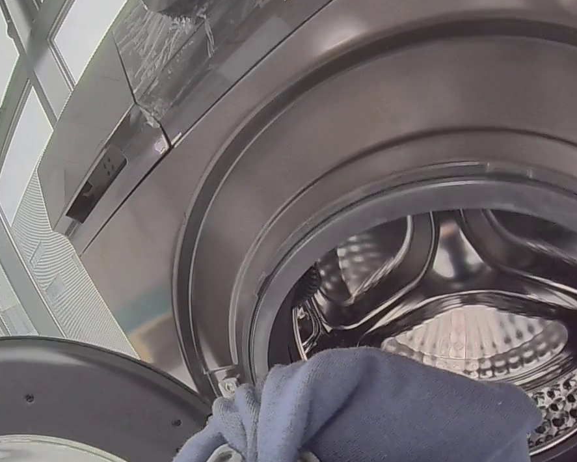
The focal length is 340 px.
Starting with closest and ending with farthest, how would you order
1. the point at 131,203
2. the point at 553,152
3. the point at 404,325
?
the point at 553,152, the point at 131,203, the point at 404,325

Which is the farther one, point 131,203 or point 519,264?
point 519,264

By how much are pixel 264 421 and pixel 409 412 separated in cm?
3.7

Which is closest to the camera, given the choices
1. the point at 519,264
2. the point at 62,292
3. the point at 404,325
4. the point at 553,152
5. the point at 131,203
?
the point at 553,152

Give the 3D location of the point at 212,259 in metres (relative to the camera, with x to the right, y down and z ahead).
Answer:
(-0.057, 0.021, 0.250)

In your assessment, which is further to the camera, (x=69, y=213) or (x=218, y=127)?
(x=69, y=213)

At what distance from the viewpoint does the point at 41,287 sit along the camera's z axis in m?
2.077

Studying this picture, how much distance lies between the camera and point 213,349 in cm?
28.6

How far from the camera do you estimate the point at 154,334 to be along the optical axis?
0.308m

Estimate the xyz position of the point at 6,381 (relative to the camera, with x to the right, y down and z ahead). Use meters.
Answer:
(-0.228, 0.118, 0.201)

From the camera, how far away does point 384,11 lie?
0.474ft

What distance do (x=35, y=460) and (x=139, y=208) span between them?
0.758ft

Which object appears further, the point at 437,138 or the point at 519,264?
the point at 519,264

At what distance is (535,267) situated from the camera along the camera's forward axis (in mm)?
394

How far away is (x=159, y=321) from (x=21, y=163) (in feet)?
7.084

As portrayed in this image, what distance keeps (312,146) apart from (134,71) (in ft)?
0.446

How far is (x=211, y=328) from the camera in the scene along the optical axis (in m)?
0.276

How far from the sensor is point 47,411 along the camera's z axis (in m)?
0.210

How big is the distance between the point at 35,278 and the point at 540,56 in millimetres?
2839

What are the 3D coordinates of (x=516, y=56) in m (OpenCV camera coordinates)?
(0.104, -0.080, 0.131)

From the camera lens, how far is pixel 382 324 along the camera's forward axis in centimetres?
53.1

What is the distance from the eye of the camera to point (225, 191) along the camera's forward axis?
0.736ft

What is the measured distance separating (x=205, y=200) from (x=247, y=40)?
107mm
